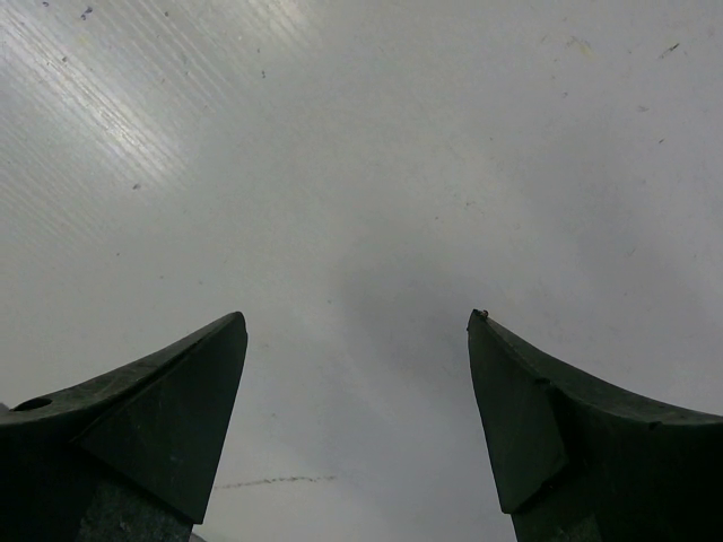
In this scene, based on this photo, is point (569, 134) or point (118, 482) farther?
point (569, 134)

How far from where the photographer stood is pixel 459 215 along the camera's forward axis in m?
0.227

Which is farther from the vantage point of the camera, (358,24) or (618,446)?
(358,24)

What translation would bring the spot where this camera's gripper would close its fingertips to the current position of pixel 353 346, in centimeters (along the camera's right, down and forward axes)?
(-0.4, 2.3, 9.1)

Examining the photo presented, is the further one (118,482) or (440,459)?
(440,459)

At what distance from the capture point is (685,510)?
5.1 centimetres

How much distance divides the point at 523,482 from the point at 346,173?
0.159m

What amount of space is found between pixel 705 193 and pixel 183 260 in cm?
27.6

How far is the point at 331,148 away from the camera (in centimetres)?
21.3

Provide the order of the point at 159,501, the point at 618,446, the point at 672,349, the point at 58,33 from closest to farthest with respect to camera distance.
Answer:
the point at 618,446
the point at 159,501
the point at 58,33
the point at 672,349

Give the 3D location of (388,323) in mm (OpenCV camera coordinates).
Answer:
(9, 29, 239)

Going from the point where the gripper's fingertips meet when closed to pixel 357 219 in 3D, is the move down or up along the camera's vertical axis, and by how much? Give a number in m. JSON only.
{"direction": "up", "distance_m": 0.043}

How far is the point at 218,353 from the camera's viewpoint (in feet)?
0.411

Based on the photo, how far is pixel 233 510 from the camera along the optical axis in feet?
0.859

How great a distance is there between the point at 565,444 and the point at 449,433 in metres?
0.198

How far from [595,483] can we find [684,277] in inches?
9.24

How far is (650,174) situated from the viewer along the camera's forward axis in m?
0.231

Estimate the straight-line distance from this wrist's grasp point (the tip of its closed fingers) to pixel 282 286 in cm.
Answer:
8.9

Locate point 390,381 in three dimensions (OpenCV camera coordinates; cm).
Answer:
(1.1, 6.3, 24.8)

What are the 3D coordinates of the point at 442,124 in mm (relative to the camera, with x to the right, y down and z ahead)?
(35, -70, 215)

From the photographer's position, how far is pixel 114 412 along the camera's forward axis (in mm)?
76

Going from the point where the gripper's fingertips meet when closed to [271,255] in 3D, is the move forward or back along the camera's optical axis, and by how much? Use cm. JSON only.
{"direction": "forward", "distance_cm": 7.5}

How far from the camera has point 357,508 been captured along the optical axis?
0.269m

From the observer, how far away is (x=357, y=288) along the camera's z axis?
9.15 inches

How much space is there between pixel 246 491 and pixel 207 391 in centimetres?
17.6

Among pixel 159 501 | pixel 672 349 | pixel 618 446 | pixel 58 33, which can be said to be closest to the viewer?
pixel 618 446

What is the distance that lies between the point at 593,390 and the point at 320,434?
0.197m
